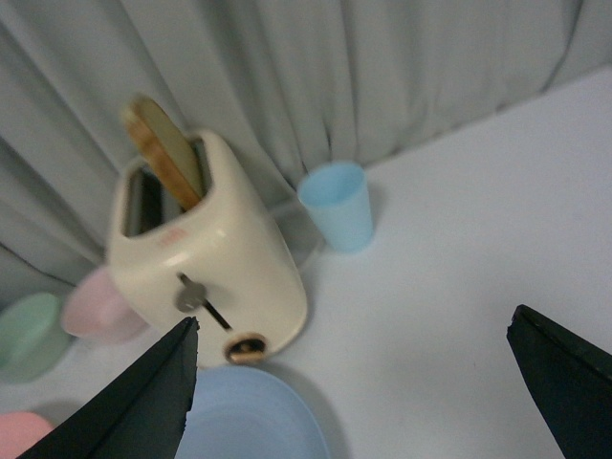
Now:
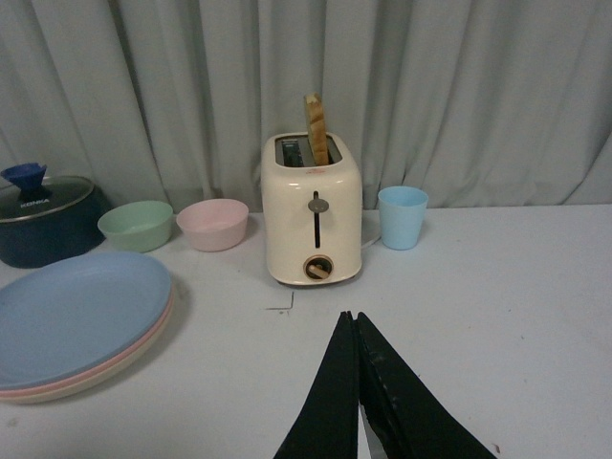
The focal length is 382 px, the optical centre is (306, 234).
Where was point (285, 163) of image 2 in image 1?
[139, 222]
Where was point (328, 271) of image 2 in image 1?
[259, 348]
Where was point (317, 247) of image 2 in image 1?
[228, 329]
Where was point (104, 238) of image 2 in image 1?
out of view
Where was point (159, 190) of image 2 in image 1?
[38, 277]
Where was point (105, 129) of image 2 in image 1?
out of view
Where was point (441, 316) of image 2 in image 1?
[431, 358]
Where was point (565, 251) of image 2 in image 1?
[571, 171]
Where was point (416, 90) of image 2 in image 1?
[292, 22]
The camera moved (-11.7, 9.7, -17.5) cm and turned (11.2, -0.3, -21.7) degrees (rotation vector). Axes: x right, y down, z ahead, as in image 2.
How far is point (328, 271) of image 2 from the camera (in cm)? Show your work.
Same point in image 1: (259, 348)
Lens distortion: small
Corrected for the turn = (259, 348) rotated by (-11.2, 0.3, 21.7) degrees = (201, 405)
Shift in y = 405 - 271 = 134 px
Pixels from centre = 405 - 234 = 171 px
Depth = (focal length * move down - pixels from centre * move ahead) / shift = (382 * 9.7 - 171 * (-17.5)) / 134 = (3705.4 - (-2992.5)) / 134 = 6697.9 / 134 = 50.0 cm
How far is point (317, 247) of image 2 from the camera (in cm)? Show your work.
Same point in image 1: (228, 329)
Lens distortion: small
Corrected for the turn = (228, 329) rotated by (-11.2, 0.3, 21.7) degrees = (179, 373)
Shift in x = 179 - 317 = -138 px
Pixels from centre = 179 - 306 = -127 px
Depth = (focal length * move right - pixels from centre * move ahead) / shift = (382 * (-11.7) - (-127) * (-17.5)) / (-138) = (-4469.4 - 2222.5) / (-138) = -6691.9 / (-138) = 48.5 cm
